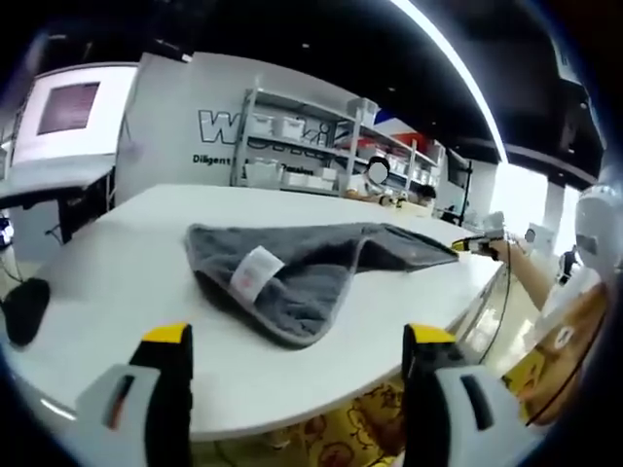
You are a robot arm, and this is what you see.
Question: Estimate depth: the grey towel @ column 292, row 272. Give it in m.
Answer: 0.27

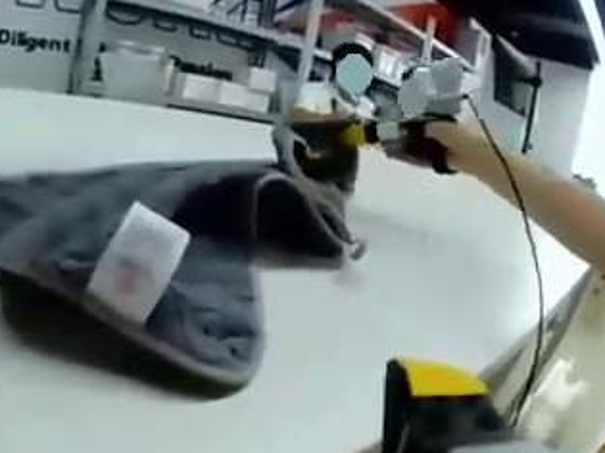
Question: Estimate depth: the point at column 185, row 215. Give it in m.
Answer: 0.31

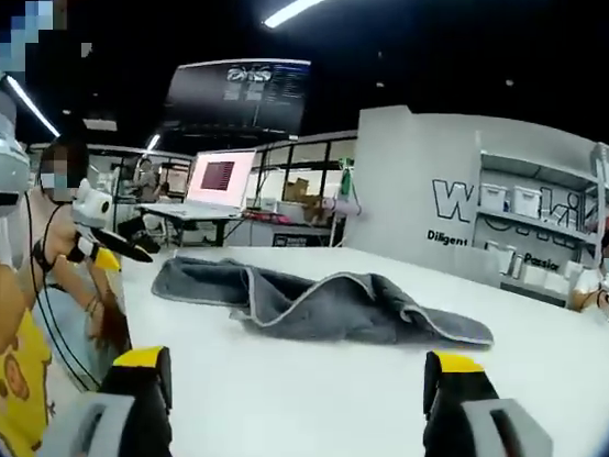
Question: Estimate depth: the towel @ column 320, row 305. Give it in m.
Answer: 0.33

